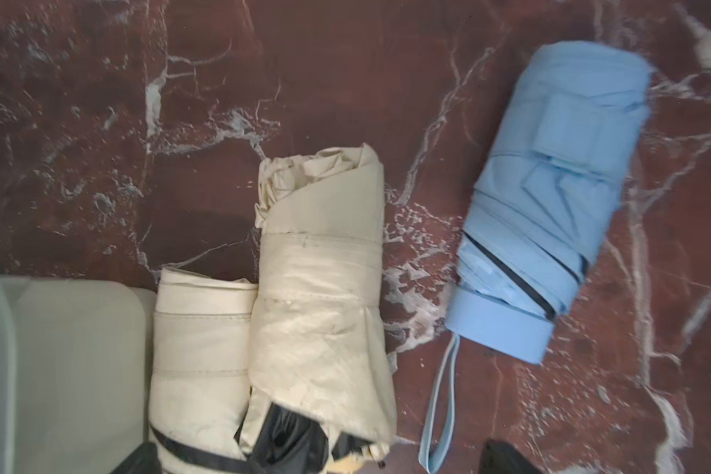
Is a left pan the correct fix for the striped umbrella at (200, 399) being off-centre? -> Yes
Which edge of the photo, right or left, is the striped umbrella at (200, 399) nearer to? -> Left
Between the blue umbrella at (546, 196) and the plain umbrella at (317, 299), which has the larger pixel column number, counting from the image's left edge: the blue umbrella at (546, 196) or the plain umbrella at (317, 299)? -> The blue umbrella
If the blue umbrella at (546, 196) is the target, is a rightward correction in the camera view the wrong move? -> No
